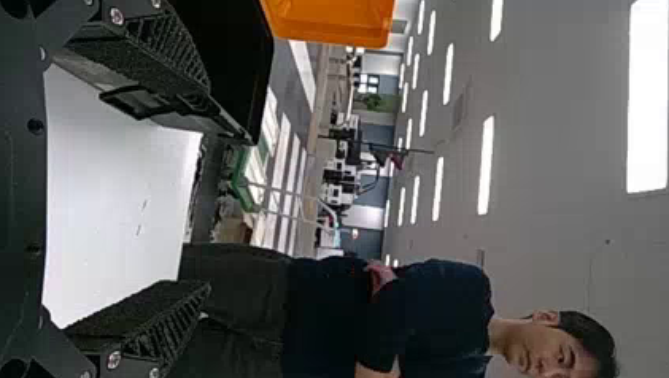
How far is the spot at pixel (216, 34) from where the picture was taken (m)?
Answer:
0.51 meters
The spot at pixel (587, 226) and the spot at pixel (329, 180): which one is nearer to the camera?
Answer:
the spot at pixel (587, 226)
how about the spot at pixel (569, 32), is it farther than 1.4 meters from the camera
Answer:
yes
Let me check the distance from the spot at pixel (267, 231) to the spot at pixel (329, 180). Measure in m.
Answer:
4.47 meters
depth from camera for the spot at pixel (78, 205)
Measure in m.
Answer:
0.38 meters
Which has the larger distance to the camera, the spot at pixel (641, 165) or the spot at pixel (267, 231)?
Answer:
the spot at pixel (267, 231)
